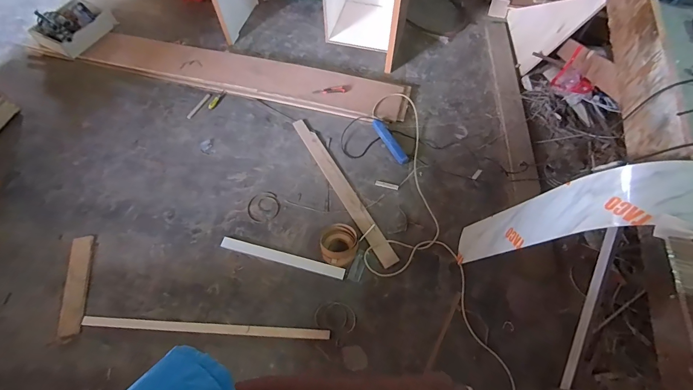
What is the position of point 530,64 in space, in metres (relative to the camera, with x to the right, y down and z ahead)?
(1.179, -0.840, 2.105)

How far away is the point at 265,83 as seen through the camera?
2079mm

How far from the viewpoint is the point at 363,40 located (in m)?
2.158

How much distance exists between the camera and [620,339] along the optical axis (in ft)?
4.436

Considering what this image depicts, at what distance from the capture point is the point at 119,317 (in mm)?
1505

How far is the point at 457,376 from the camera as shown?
131.4cm

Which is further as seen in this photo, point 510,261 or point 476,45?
point 476,45

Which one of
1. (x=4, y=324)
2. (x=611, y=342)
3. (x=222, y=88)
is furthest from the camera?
(x=222, y=88)

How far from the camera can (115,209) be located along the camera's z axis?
175.9 cm

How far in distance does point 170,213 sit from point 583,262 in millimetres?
2049

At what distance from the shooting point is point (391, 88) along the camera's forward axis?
6.705 ft

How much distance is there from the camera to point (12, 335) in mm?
1514

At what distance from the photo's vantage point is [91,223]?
1738mm

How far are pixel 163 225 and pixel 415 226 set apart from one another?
4.232 ft

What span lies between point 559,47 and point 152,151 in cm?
252.5

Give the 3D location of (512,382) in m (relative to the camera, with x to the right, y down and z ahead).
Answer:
(0.682, 0.771, 1.346)

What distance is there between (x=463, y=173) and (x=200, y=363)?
5.468 feet

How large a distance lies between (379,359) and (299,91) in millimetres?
1539

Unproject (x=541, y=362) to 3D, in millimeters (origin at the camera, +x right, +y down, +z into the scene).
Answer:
(804, 692, 1354)

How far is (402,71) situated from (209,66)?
4.254 feet

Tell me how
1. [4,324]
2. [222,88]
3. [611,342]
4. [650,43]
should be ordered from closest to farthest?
[650,43] < [611,342] < [4,324] < [222,88]

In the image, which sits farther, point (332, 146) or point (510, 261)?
point (332, 146)

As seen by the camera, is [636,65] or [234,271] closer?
[636,65]
